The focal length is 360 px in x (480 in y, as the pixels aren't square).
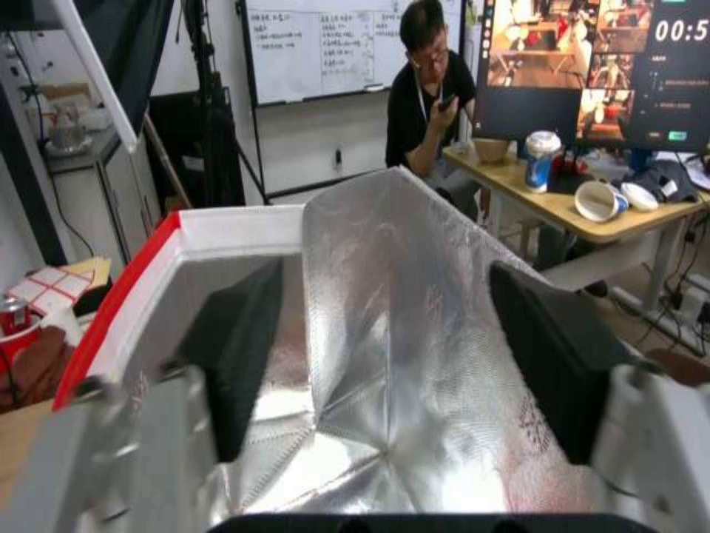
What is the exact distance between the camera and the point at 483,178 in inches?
50.34

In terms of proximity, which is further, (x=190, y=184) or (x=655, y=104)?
(x=190, y=184)

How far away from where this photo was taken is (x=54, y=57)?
1.744m

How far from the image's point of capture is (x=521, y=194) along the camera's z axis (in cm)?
109.0

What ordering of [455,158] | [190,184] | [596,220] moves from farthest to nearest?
[190,184], [455,158], [596,220]

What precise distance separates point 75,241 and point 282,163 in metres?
1.544

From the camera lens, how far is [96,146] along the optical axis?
1.488 meters

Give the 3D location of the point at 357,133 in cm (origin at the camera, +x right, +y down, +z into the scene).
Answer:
(0.3, -80.1, 286.5)

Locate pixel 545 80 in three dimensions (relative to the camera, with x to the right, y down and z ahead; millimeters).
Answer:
(541, -404, 1025)

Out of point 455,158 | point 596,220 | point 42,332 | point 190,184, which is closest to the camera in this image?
point 42,332

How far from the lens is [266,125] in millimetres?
2574

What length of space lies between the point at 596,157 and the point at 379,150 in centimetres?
196.2

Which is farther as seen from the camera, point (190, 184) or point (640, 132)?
point (190, 184)

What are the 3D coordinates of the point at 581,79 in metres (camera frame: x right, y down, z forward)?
(0.636, -0.400, 1.009)

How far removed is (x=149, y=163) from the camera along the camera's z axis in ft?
7.418

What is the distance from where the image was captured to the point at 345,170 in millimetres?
2957

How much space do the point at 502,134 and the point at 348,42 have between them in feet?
5.150

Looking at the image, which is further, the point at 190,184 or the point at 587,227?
the point at 190,184

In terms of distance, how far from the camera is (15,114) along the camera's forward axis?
0.949 meters

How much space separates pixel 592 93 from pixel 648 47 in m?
0.153

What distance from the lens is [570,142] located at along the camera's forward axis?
107.4 centimetres

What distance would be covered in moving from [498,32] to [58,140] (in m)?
1.603

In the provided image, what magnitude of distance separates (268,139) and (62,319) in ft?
6.267
